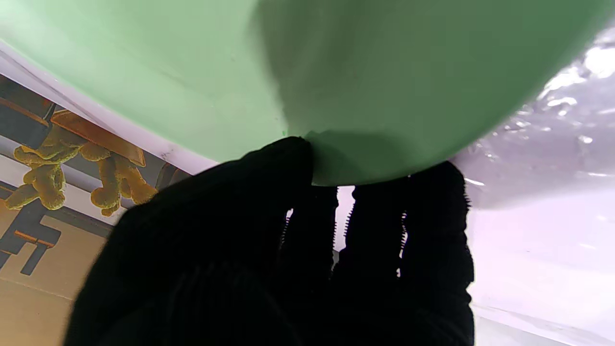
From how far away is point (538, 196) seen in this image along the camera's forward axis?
101mm

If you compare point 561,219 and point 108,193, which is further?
point 108,193

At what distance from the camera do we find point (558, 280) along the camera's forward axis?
6.48 inches

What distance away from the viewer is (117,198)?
12.68 inches

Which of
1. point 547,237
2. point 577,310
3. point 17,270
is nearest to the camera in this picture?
point 547,237

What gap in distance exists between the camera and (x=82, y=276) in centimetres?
30.4

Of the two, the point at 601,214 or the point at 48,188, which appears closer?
the point at 601,214

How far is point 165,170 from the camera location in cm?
34.3

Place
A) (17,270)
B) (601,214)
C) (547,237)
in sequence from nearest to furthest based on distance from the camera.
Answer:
1. (601,214)
2. (547,237)
3. (17,270)

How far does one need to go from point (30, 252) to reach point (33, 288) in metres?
0.040

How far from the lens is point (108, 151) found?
0.319 metres

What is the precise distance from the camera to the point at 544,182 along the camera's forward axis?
92 millimetres

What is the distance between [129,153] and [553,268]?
0.409m

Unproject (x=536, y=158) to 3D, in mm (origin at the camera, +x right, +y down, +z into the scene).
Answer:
(78, -7, 85)

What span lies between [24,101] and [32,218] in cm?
13.2

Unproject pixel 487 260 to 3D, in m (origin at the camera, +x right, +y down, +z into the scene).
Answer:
(0.134, 0.057, 0.183)

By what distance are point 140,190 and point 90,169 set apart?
59 millimetres

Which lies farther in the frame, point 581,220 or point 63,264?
point 63,264

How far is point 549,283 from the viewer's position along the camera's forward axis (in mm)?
174

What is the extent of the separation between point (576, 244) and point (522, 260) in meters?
0.045

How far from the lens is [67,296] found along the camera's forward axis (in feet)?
0.970

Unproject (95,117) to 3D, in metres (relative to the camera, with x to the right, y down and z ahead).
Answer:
(-0.204, -0.062, 0.264)
